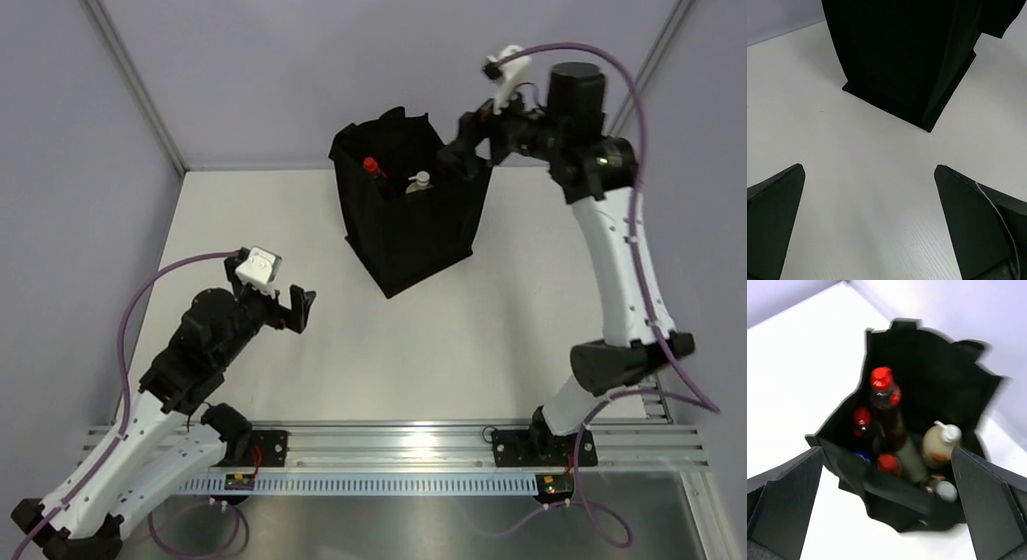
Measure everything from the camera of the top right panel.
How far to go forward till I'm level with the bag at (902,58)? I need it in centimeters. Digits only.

22.1

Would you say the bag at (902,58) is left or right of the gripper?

right

